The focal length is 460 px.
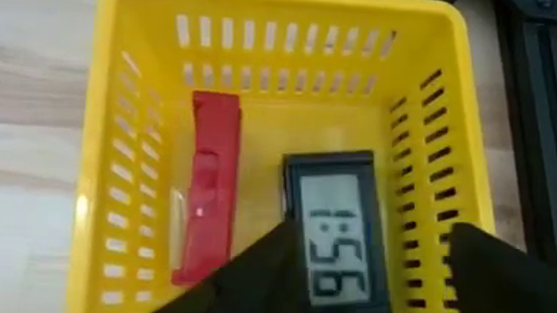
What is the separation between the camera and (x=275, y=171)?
18.6cm

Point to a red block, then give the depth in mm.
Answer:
(208, 188), 144 mm

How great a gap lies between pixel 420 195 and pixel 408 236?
0.019m

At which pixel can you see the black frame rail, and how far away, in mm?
(547,130), 185 mm

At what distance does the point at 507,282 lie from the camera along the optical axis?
0.072 m

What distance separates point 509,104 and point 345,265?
0.119 m

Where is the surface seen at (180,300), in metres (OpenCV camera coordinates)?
(-0.014, 0.021, 0.069)

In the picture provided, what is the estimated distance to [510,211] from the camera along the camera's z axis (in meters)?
0.194

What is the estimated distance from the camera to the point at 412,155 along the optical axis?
17.3cm

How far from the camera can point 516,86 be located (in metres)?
0.203

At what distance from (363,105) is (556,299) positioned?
140 mm

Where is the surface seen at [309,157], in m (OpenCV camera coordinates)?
(0.011, 0.000, 0.162)

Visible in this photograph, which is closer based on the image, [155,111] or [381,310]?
[381,310]

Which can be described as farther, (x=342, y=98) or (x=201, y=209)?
(x=342, y=98)

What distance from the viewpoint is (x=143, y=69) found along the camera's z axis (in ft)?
0.518

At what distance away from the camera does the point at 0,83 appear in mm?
190

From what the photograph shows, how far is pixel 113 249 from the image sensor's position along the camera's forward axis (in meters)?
0.136

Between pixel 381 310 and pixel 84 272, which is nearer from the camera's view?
pixel 84 272

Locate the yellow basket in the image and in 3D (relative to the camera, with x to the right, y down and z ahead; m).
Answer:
(134, 117), at (-0.044, -0.012, 0.151)

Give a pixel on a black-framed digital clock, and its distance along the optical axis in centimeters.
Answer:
(336, 241), 15.5 centimeters

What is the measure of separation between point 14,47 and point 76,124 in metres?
0.040
